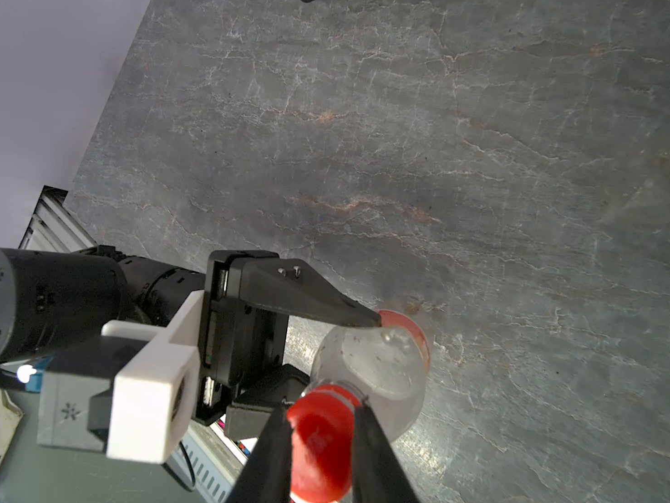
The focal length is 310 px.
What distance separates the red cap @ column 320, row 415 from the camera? approx. 10.5 centimetres
